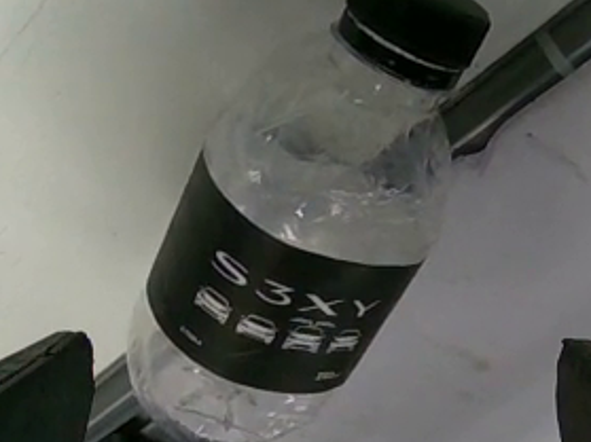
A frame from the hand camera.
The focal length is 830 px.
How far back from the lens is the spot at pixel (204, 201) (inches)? 7.8 inches.
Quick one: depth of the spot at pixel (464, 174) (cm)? 24.1 centimeters.
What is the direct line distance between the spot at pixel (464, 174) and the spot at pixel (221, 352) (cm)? 8.9 centimeters.
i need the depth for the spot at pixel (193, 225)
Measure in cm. 20.1 centimeters.
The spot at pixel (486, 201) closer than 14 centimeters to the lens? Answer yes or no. No.
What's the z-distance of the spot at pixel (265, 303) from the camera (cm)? 19.6 centimeters.
